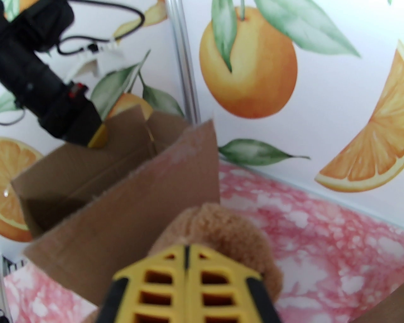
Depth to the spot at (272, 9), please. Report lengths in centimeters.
32.1 cm.
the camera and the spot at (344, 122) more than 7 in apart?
Yes.
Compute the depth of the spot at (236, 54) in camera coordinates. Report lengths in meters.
0.445 m.
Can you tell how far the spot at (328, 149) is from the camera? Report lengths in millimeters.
368 mm.
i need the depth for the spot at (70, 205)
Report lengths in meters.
0.254 m.
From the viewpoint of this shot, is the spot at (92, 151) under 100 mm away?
No.
